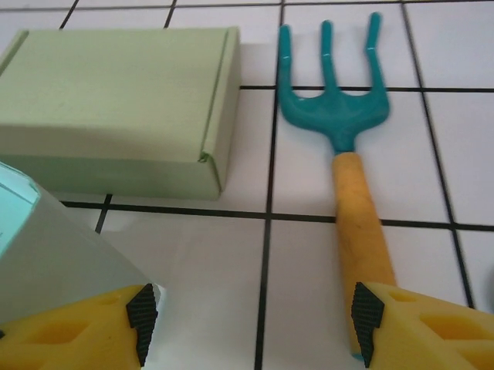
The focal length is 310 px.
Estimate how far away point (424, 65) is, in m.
0.22
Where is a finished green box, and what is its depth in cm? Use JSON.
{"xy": [120, 112], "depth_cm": 16.7}
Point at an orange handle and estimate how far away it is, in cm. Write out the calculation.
Position in the image: (364, 256)
Endpoints: (340, 255), (386, 249)
Span in pixels = √((386 − 340)² + (255 − 249)²) = 46 px
Physical span ≈ 2.1 cm
Depth = focal length × physical span / span in pixels = 310 × 2.1 / 46 = 14.2 cm
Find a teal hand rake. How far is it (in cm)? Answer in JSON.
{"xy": [338, 115], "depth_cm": 19.4}
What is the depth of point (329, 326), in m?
0.15
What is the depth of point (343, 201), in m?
0.16
